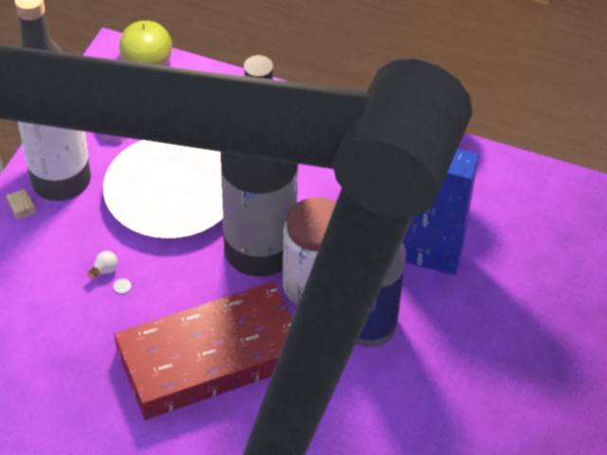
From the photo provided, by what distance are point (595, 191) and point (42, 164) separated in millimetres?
689

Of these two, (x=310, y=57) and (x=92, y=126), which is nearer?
(x=92, y=126)

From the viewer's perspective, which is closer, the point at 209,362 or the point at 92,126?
the point at 92,126

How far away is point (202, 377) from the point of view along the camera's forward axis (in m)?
1.546

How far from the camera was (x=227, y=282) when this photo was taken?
1.673 meters

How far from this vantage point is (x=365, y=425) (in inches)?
61.20

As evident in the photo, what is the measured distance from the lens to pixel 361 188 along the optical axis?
851 mm

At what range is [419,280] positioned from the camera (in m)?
1.680

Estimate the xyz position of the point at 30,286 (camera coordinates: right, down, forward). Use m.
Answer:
(-0.323, 0.070, 1.663)

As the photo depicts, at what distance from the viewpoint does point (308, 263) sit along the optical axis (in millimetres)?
1574

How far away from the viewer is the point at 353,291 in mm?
956

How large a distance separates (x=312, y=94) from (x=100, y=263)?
2.767 feet

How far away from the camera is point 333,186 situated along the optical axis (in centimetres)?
176.9

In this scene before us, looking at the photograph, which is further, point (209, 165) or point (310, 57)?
point (310, 57)

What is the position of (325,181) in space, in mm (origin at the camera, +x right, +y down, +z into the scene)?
(28, -58, 1774)

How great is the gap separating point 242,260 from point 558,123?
1615 millimetres

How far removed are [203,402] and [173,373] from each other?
51 mm
